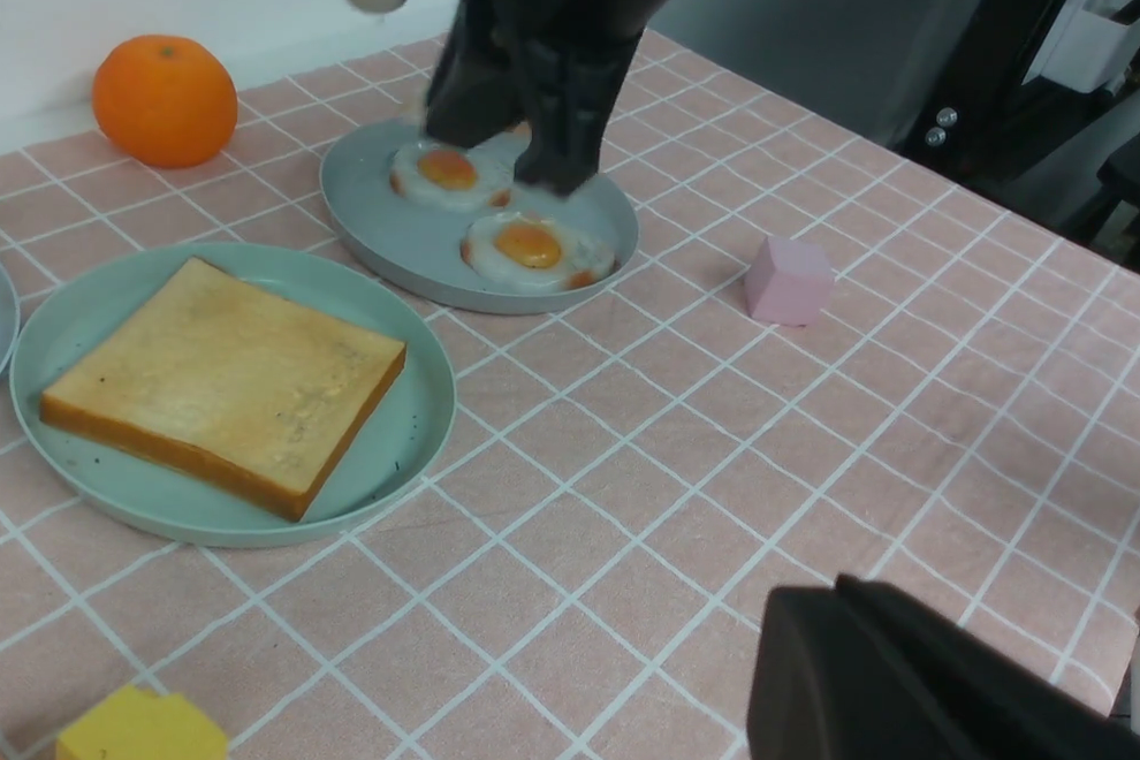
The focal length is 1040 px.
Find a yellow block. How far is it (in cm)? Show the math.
Pixel: (142, 750)
Endpoints: (57, 745), (227, 745)
Span in the image = 227 - 57 = 170 px
True span: about 4.8 cm
Distance = focal length * true span / span in the image = 1040 * 4.8 / 170 = 29.4 cm
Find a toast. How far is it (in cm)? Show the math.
Pixel: (229, 387)
Endpoints: (110, 336), (354, 436)
Span in the image = sqrt((354 - 110)^2 + (436 - 336)^2) = 264 px
True span: about 11.5 cm
Distance = focal length * true span / span in the image = 1040 * 11.5 / 264 = 45.3 cm
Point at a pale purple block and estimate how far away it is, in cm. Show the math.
Pixel: (787, 281)
Endpoints: (745, 276), (830, 289)
Span in the image = sqrt((830 - 745)^2 + (289 - 276)^2) = 86 px
True span: about 4.7 cm
Distance = focal length * true span / span in the image = 1040 * 4.7 / 86 = 56.8 cm
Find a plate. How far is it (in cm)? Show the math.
Pixel: (147, 496)
Endpoints: (13, 394), (455, 394)
Span in the image = 455 - 13 = 442 px
True span: about 18.6 cm
Distance = focal length * true span / span in the image = 1040 * 18.6 / 442 = 43.8 cm
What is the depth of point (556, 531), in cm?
44.4
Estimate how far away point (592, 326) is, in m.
0.565
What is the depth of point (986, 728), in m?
0.089
